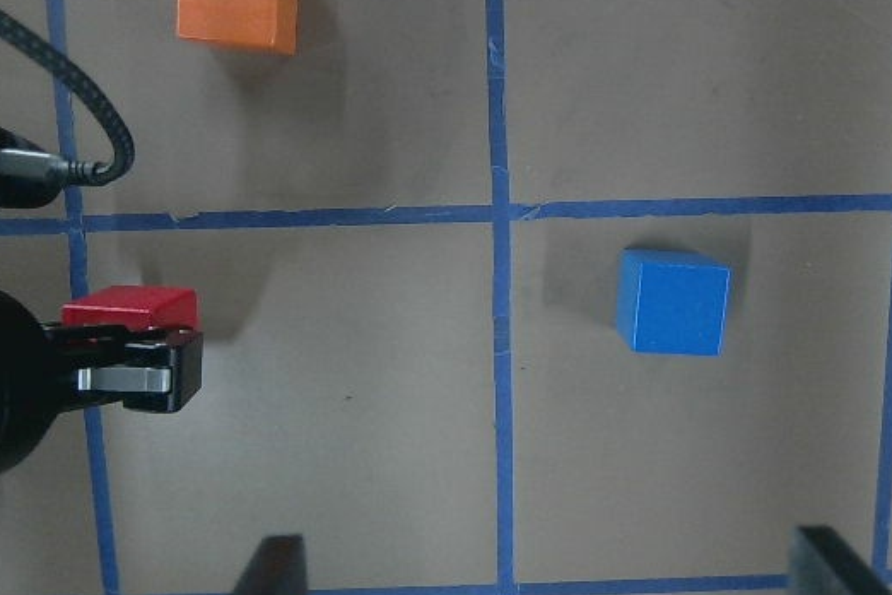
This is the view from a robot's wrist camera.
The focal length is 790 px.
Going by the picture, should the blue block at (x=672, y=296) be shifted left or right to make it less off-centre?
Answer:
Left.
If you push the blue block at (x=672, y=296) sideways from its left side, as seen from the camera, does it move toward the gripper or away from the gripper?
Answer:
Away from the gripper.
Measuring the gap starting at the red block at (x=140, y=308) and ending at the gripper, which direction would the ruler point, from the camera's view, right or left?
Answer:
Right.
